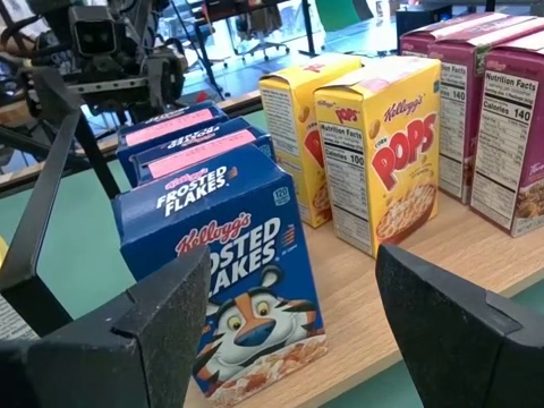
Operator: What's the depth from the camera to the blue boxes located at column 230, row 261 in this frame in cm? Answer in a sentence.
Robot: The camera sees the blue boxes located at column 230, row 261 at a depth of 15.4 centimetres.
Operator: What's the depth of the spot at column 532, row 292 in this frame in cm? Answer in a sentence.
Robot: The camera sees the spot at column 532, row 292 at a depth of 25.8 centimetres.
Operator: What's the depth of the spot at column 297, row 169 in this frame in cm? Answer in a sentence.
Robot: The camera sees the spot at column 297, row 169 at a depth of 28.8 centimetres.
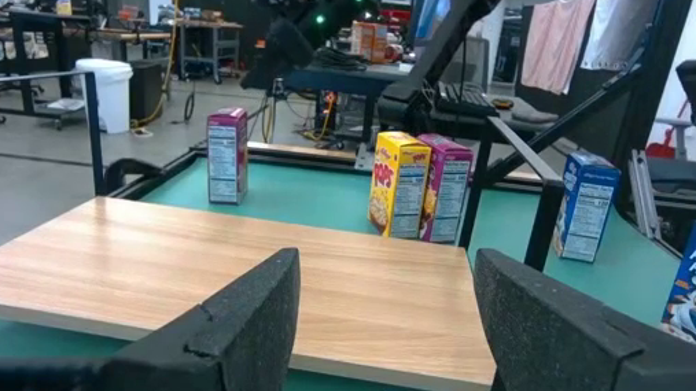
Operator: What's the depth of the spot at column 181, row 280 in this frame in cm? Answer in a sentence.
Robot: The camera sees the spot at column 181, row 280 at a depth of 34.9 centimetres.
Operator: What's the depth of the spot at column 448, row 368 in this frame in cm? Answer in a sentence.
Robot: The camera sees the spot at column 448, row 368 at a depth of 27.2 centimetres.
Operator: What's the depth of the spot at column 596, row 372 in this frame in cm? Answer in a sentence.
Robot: The camera sees the spot at column 596, row 372 at a depth of 6.2 centimetres.
